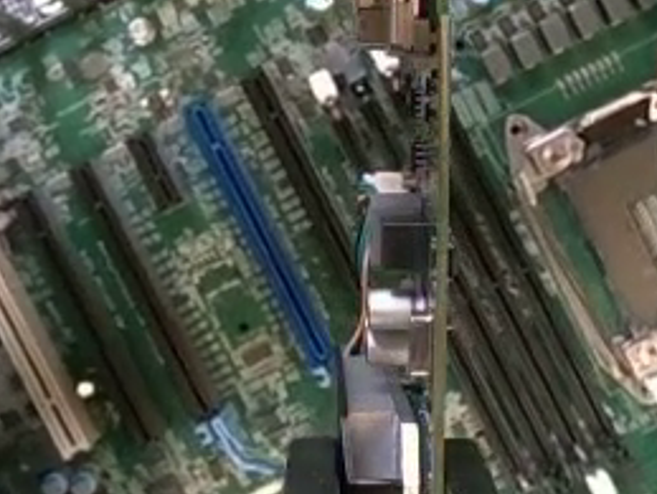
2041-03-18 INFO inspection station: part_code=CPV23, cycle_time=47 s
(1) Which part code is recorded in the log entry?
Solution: The recorded part code is CPV23.
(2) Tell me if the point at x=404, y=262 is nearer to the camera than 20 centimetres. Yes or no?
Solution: Yes.
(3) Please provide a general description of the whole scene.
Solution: The photo looks down on a green motherboard with several long expansion slots on the left and part of a processor socket on the right. In the foreground, a smaller circuit board is seen edge-on, with metallic connectors along its left side. Dark gripper fingers appear at the bottom edge of the view.
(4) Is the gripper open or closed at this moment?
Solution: Closed on a circuit board.
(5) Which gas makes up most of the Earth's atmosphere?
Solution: Nitrogen.
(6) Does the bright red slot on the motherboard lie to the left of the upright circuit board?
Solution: Yes, but the bright slot is blue.
